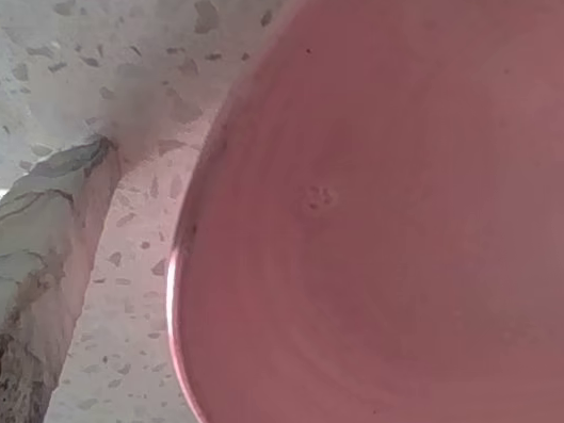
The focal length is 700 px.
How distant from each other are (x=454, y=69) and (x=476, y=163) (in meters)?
0.022

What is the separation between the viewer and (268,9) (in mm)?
112

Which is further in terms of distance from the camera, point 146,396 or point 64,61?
point 146,396

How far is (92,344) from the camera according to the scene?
158mm

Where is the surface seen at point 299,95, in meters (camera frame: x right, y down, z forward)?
(0.003, -0.020, 0.118)

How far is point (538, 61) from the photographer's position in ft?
0.396

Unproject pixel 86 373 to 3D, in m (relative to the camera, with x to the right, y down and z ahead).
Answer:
(-0.046, 0.038, 0.165)

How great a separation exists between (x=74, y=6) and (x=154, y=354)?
87 mm

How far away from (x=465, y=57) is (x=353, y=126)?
0.023 m

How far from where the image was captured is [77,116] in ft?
0.390

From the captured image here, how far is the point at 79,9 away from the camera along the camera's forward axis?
107 millimetres

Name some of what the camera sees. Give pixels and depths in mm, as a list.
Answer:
- plate (519, 78): 122 mm

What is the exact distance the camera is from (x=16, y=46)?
11.0cm

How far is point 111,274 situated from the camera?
5.70 inches

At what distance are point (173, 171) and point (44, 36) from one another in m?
0.033

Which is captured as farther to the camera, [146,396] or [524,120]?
[146,396]

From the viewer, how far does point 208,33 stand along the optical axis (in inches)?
4.45
